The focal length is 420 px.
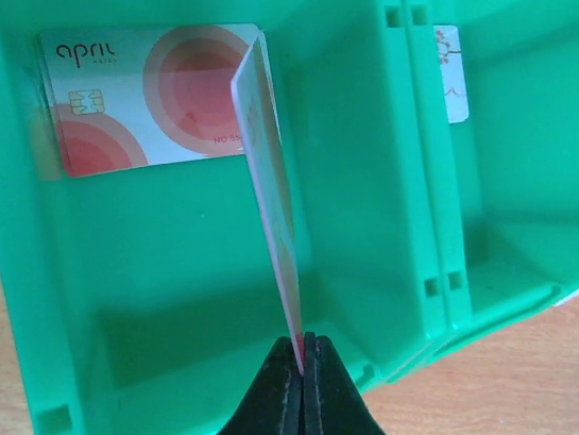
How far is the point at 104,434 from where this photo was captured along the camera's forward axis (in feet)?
0.406

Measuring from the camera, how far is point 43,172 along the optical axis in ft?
0.353

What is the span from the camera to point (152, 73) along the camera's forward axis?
0.166 meters

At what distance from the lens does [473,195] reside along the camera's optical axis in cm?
24.8

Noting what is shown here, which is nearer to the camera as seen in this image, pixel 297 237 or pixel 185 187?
pixel 185 187

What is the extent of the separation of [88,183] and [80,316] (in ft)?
0.193

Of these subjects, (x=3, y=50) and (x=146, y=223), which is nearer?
(x=3, y=50)

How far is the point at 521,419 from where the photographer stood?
0.913 feet

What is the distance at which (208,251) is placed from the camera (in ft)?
0.606

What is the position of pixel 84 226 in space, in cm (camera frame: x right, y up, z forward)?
(-7.9, -0.3, 16.3)

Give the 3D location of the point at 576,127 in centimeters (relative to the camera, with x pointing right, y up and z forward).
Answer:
(13.9, 4.4, 19.6)

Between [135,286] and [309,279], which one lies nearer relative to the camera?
[135,286]

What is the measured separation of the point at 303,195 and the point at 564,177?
0.133m

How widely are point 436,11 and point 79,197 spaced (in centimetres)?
20.3

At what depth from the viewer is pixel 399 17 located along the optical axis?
0.429ft

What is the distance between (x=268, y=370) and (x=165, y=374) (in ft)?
0.393

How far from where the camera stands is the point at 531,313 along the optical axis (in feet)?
0.717

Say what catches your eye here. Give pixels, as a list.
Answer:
- credit card (272, 194)
